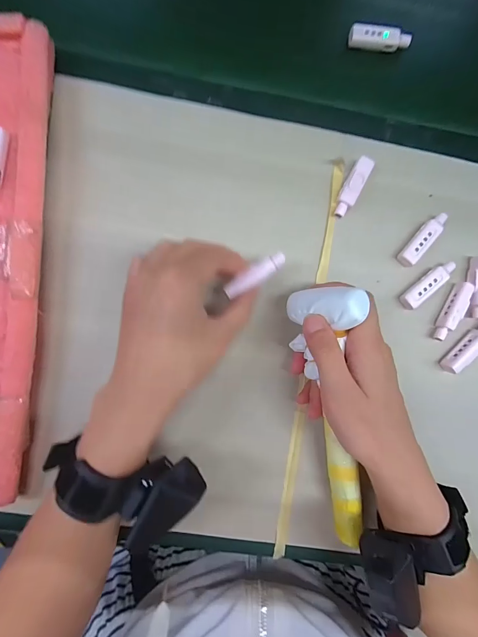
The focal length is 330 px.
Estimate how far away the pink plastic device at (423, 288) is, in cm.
30.4
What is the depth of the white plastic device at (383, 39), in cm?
31.7
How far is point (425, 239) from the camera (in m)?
0.298
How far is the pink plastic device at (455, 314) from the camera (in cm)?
30.2
